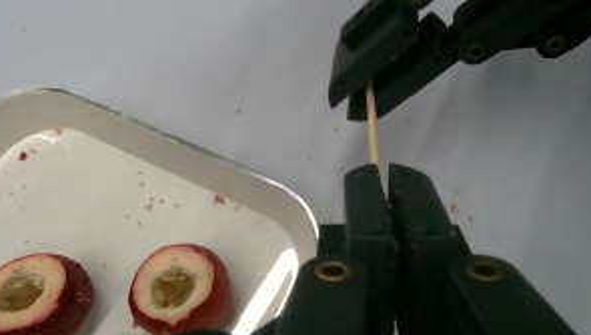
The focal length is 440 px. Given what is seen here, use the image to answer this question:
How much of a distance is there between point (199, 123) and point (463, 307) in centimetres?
15.5

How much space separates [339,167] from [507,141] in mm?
74

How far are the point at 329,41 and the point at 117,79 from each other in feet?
0.334

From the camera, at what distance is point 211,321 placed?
0.137m

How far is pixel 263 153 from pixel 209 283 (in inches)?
2.59

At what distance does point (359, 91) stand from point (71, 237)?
0.119 meters

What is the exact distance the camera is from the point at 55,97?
0.183 metres

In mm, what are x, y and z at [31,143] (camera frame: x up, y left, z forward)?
(10, 109, 190)

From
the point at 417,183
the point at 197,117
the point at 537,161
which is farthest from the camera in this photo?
the point at 197,117

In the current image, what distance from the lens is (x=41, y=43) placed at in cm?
22.4

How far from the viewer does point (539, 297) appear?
59mm

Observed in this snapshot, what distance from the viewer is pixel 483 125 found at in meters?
0.185

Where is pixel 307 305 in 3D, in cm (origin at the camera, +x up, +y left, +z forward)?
(-2.0, -0.2, 6.1)

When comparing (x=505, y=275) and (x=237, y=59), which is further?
(x=237, y=59)

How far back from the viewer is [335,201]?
6.78 inches

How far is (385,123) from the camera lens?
0.189 m

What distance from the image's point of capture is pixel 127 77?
0.210 m

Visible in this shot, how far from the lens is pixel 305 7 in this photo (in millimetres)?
228

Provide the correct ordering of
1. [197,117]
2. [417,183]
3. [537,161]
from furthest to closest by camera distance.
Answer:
[197,117]
[537,161]
[417,183]

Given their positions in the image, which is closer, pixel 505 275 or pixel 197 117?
pixel 505 275

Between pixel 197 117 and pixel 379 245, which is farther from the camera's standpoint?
pixel 197 117

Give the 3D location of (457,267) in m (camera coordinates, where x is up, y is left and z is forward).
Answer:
(-0.016, -0.026, 0.067)

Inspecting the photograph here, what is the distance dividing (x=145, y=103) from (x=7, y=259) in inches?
3.19
